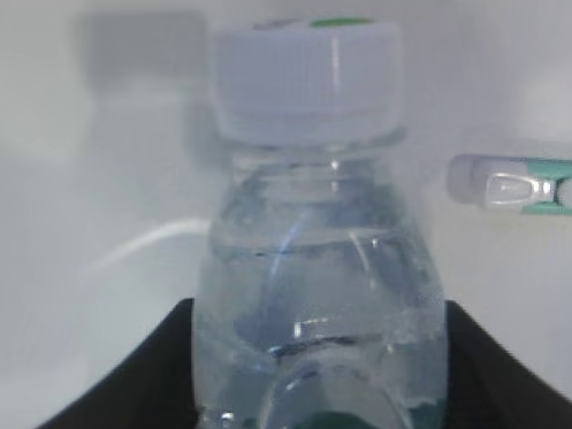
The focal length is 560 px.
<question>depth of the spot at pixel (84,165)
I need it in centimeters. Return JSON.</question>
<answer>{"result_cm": 17}</answer>
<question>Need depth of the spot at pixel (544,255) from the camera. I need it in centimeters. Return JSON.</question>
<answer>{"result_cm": 18}</answer>
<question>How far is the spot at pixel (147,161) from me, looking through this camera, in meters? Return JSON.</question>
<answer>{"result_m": 0.17}</answer>
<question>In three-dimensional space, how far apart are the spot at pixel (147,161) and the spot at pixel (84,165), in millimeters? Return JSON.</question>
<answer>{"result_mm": 18}</answer>
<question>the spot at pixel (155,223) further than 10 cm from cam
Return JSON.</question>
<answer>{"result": true}</answer>
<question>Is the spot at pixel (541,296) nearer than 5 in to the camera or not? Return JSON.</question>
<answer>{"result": false}</answer>
